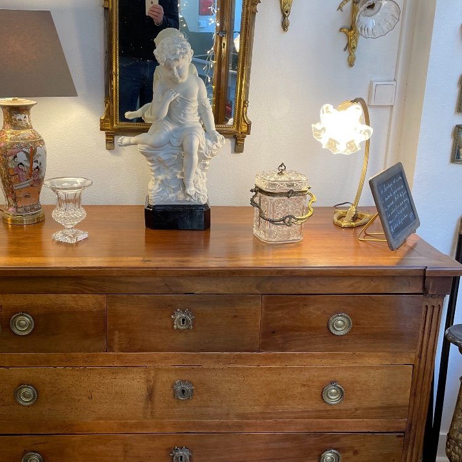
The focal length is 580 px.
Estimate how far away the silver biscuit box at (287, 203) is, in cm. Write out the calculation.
Endpoints: (283, 163), (283, 243)
Actual size ~ 24.1 cm
Size in the image = 243 - 163 = 80 px
Distance from the camera = focal length * actual size / size in the image = 580 * 24.1 / 80 = 174.7 cm
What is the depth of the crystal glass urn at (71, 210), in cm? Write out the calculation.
Endpoints: (69, 177), (69, 244)
Actual size ~ 20.3 cm
Size in the image = 244 - 177 = 67 px
Distance from the camera = focal length * actual size / size in the image = 580 * 20.3 / 67 = 175.7 cm
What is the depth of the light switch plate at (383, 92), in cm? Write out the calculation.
Endpoints: (368, 93), (395, 93)
Actual size ~ 9.7 cm
Size in the image = 395 - 368 = 27 px
Distance from the camera = focal length * actual size / size in the image = 580 * 9.7 / 27 = 208.4 cm
